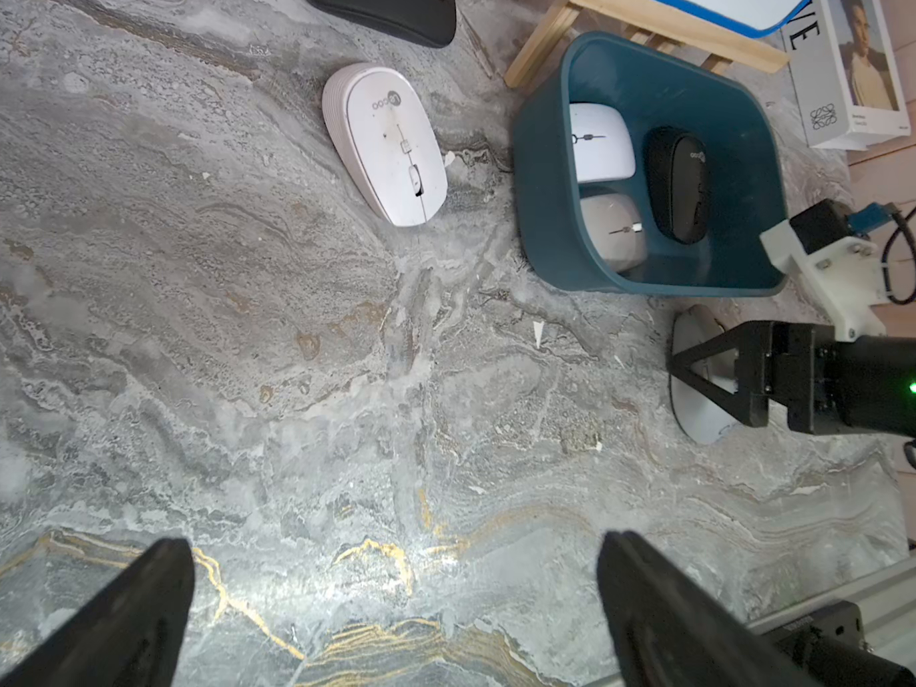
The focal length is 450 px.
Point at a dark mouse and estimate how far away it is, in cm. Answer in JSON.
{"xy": [677, 184], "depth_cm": 37.2}
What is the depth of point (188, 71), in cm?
24.3
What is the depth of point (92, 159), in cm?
21.8
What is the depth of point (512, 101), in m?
0.34
